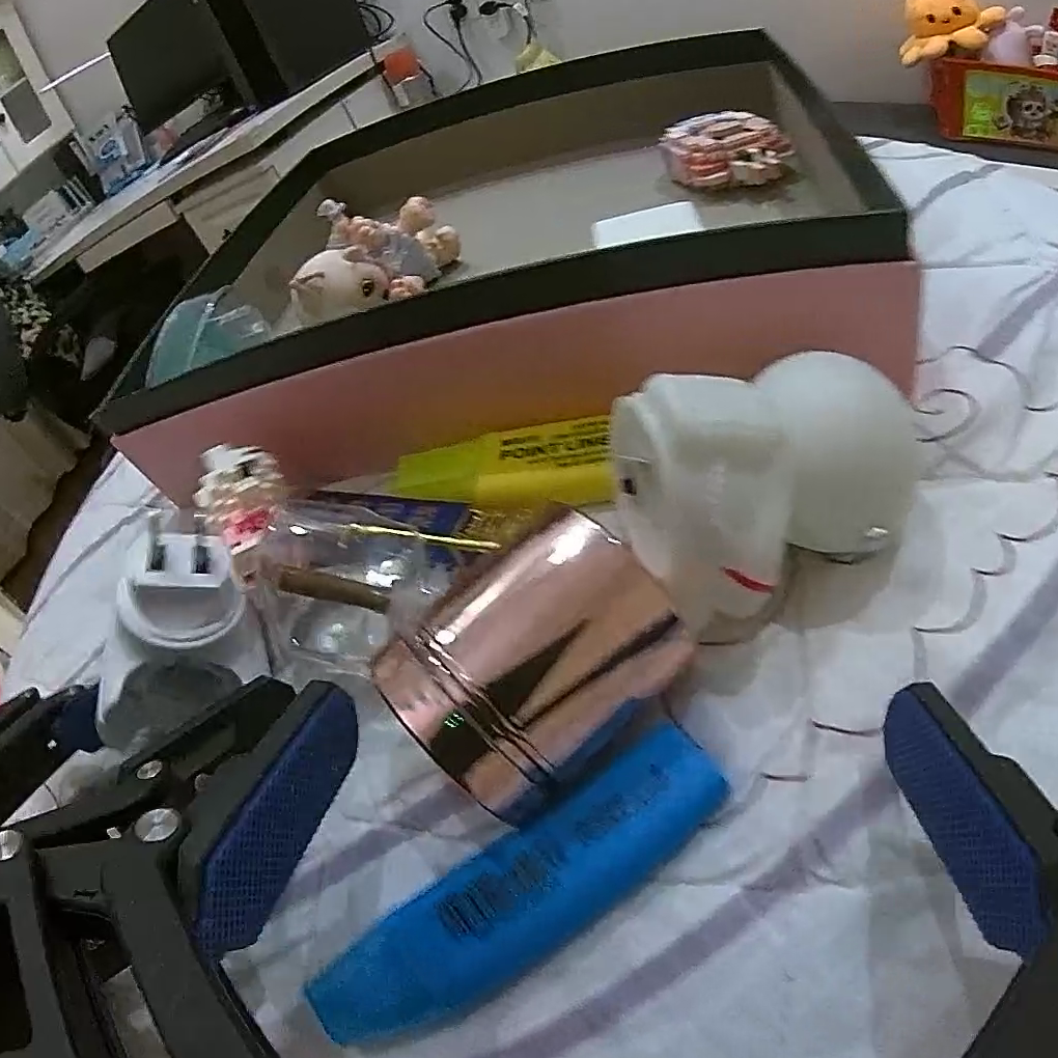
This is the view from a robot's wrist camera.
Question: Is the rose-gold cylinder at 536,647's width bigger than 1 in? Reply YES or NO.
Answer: YES

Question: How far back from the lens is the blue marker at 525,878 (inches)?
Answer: The blue marker at 525,878 sits 4 in from the camera.

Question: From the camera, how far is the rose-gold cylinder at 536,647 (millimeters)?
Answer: The camera is separated from the rose-gold cylinder at 536,647 by 109 mm.

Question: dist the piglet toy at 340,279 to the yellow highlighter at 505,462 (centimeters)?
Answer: The direct distance between the piglet toy at 340,279 and the yellow highlighter at 505,462 works out to 12 cm.

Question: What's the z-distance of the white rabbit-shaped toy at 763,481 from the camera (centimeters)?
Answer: The distance from the camera to the white rabbit-shaped toy at 763,481 is 12 cm.

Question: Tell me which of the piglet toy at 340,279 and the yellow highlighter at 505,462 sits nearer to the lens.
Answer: The nearer to the camera, of the piglet toy at 340,279 and the yellow highlighter at 505,462, is the yellow highlighter.

